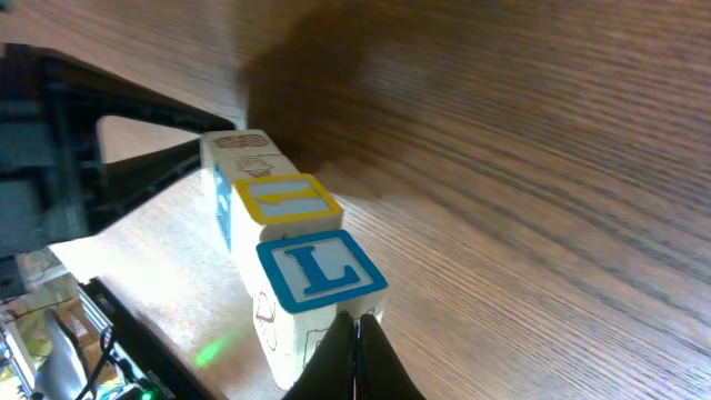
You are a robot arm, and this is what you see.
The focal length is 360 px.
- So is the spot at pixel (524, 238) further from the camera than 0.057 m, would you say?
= yes
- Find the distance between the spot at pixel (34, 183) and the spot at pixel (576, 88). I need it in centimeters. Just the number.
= 16.5
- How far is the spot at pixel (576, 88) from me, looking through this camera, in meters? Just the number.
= 0.103
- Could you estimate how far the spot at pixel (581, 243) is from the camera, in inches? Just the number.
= 4.5
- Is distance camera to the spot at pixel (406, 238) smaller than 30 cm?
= yes
